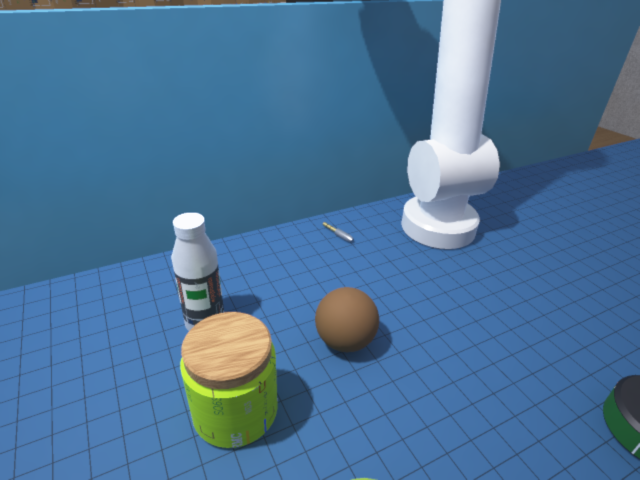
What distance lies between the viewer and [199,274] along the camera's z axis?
45.1 centimetres

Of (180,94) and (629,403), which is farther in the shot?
(180,94)

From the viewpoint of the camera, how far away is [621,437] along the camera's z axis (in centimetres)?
40.3

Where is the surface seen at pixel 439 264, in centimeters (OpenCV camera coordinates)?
(17.1, 3.5, 62.4)

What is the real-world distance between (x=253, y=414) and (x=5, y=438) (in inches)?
9.04

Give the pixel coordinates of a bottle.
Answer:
(196, 270)

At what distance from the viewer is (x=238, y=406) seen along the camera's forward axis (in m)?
0.35

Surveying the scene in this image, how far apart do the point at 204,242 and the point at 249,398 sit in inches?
6.58

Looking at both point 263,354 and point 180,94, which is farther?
point 180,94

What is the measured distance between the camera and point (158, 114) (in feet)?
2.20

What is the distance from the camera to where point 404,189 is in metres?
1.00

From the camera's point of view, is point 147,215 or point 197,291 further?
point 147,215

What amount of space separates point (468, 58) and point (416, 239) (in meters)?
0.26

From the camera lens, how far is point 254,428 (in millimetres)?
383

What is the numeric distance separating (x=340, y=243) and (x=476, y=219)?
20.9cm

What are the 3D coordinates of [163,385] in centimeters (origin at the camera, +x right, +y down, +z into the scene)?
(-15.9, 14.8, 44.4)

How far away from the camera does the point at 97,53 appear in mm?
592

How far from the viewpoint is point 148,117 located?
26.20 inches
